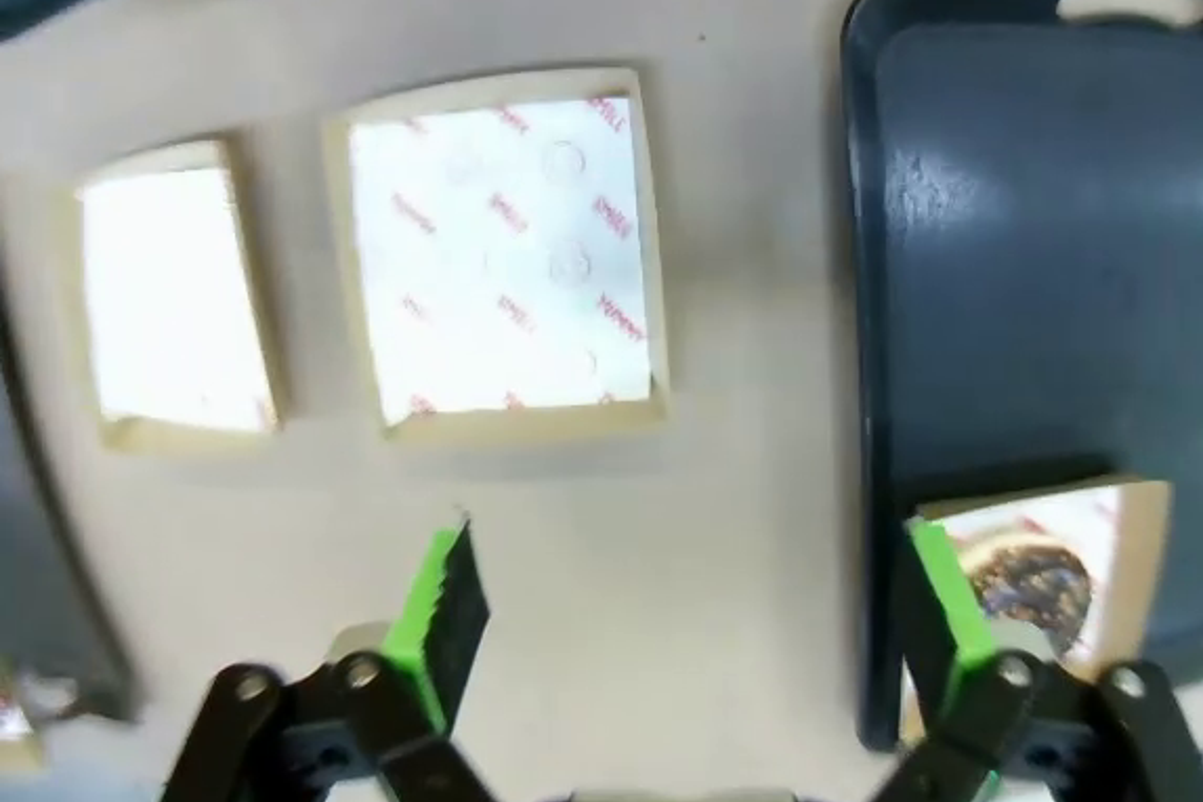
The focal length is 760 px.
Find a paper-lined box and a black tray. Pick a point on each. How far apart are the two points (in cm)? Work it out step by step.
Paper-lined box: at (492, 200), depth ≈ 31.6 cm
Black tray: at (1099, 202), depth ≈ 30.3 cm
Offset in the image plane ≈ 26.9 cm
Depth offset = 31.6 - 30.3 = 1.3 cm
Distance = √(offset in the image plane² + depth offset²) = √(26.9² + 1.3²) = 26.9 cm
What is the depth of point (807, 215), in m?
0.315
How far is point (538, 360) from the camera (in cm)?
33.6
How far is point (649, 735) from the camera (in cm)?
40.1
